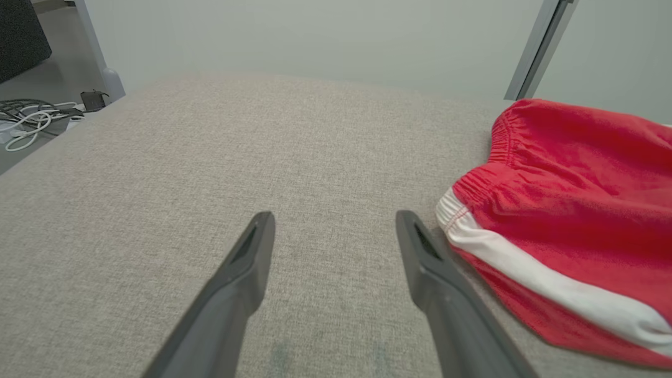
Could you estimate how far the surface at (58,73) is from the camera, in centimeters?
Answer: The camera is 128.3 cm from the surface at (58,73).
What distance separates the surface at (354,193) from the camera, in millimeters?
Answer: 225 mm, roughly.
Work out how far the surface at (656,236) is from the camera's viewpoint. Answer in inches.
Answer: Looks like 5.8 in.
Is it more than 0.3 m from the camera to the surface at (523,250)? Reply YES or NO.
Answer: NO
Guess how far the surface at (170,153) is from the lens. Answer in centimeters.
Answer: Its depth is about 26.2 cm.
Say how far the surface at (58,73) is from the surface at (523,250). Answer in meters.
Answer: ~1.783 m
